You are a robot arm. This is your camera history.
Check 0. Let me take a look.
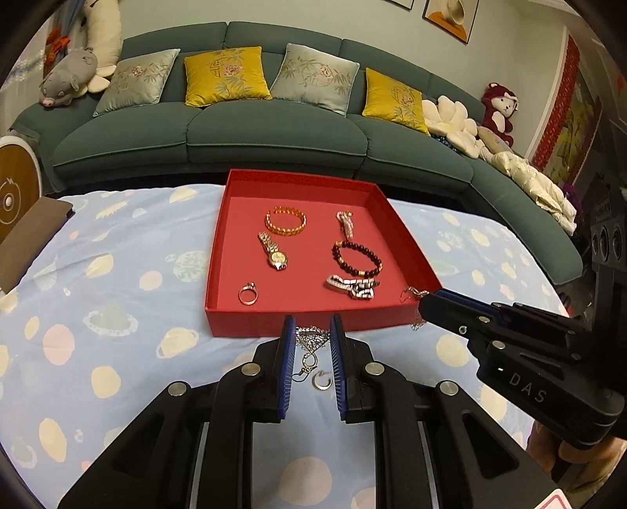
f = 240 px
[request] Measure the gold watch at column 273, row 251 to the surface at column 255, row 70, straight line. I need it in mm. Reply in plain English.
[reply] Around 1147 millimeters, point to point.
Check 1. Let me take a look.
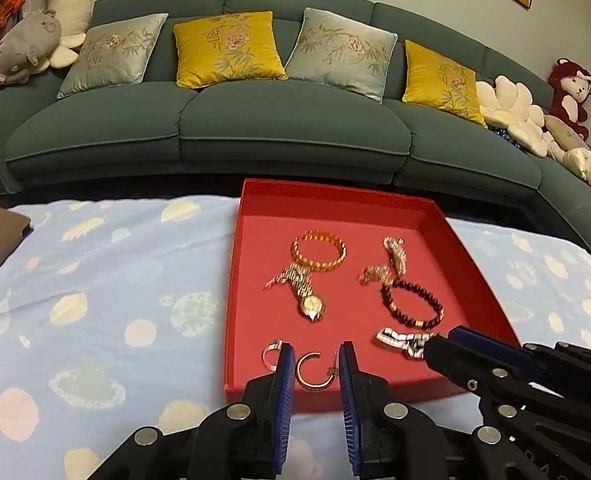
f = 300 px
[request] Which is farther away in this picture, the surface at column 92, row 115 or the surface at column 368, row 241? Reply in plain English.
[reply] the surface at column 92, row 115
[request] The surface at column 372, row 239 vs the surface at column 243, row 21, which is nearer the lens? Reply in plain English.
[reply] the surface at column 372, row 239
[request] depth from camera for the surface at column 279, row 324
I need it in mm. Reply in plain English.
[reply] The surface at column 279, row 324 sits about 247 millimeters away.
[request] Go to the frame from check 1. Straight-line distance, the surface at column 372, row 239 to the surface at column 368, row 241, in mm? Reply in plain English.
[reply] Just about 8 millimeters.
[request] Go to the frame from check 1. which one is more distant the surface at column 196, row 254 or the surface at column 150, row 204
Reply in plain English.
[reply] The surface at column 150, row 204 is more distant.
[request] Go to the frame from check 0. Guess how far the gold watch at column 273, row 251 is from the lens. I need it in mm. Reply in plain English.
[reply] Roughly 281 millimeters.
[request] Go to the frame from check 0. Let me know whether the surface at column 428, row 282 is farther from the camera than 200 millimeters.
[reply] yes
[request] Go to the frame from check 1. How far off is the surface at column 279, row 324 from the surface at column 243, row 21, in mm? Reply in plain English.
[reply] Just about 1237 millimeters.
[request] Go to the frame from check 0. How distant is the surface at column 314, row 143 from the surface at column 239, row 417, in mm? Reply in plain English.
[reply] About 902 millimeters.
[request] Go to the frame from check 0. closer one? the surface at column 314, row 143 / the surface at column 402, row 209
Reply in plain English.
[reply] The surface at column 402, row 209 sits closer.
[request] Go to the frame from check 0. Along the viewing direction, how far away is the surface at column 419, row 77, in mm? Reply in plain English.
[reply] Close to 1193 millimeters.
